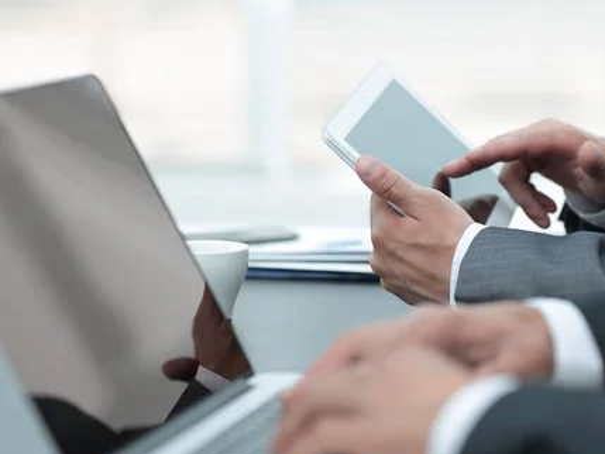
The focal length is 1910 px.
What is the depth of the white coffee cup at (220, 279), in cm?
131.8
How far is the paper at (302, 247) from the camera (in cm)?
160.6
